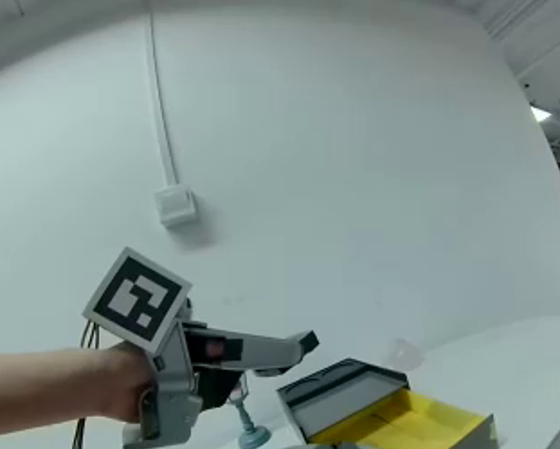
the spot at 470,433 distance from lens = 19 centimetres
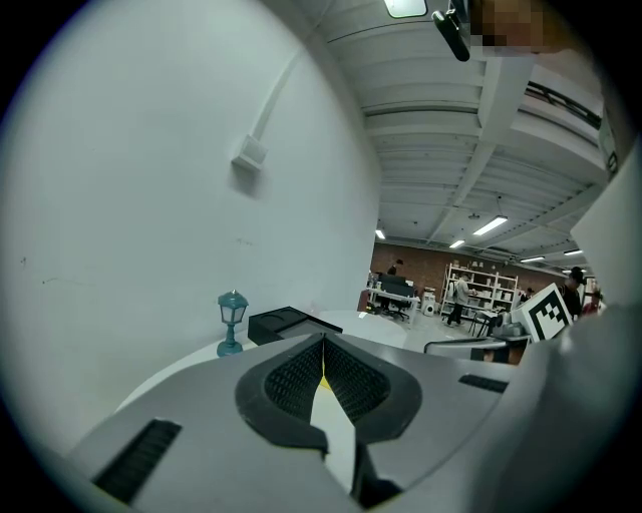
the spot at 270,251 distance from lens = 55 centimetres
